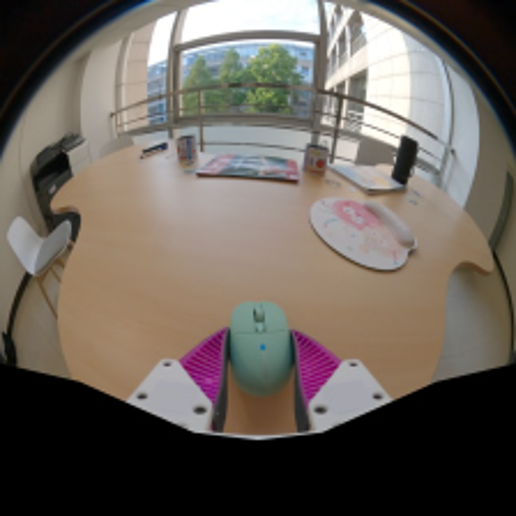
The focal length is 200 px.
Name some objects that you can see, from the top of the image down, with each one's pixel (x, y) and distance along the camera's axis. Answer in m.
1. white chair: [123, 141]; 1.210 m
2. white chair: [369, 153]; 1.163 m
3. black cylindrical speaker: [406, 155]; 0.540 m
4. mug: [316, 157]; 0.502 m
5. magazine: [224, 164]; 0.558 m
6. magazine: [372, 180]; 0.551 m

